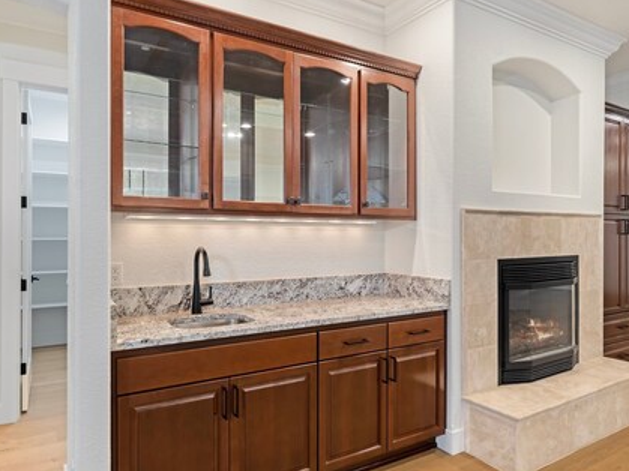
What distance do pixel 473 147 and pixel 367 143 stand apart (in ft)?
2.34

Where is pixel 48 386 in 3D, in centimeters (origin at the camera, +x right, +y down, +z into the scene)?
(-243, 138, 412)

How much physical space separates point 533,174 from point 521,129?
0.38 metres

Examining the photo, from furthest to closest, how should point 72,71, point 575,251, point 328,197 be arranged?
point 575,251, point 328,197, point 72,71

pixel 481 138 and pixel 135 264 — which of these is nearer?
pixel 135 264

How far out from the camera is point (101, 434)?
1749 millimetres

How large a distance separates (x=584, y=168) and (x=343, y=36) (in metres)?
2.20

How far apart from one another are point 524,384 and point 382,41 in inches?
105

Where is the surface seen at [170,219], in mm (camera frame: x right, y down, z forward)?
(-833, -90, 2618)

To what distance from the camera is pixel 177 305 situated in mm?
2614

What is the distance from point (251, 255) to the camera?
114 inches

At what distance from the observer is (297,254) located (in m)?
3.08

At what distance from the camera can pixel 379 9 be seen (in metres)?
3.36

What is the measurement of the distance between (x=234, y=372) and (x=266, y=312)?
54cm

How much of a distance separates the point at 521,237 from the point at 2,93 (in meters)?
3.95

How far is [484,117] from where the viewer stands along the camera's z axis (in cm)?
309

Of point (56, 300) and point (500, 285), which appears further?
point (56, 300)

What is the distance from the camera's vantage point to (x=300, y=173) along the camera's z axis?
2.71 m

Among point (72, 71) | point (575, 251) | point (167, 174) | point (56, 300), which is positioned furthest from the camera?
point (56, 300)

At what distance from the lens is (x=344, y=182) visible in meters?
2.90

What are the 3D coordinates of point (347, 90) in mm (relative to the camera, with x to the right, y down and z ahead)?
(206, -913, 2898)

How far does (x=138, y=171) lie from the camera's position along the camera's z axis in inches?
88.2

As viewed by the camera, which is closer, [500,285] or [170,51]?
[170,51]
